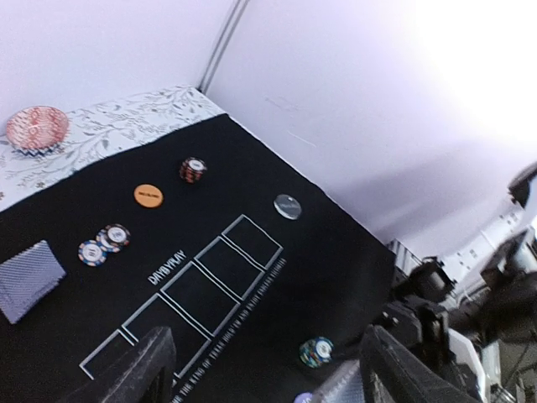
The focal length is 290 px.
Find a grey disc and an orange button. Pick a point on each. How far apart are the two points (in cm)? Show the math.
Grey disc: at (286, 205), depth ≈ 61.6 cm
Orange button: at (148, 195), depth ≈ 45.7 cm
Gap across the image ≈ 24.5 cm
Depth gap = 61.6 - 45.7 = 15.9 cm
Distance = √(gap across the image² + depth gap²) = √(24.5² + 15.9²) = 29.2 cm
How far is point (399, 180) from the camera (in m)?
0.683
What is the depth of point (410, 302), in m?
0.236
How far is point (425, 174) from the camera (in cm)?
64.2
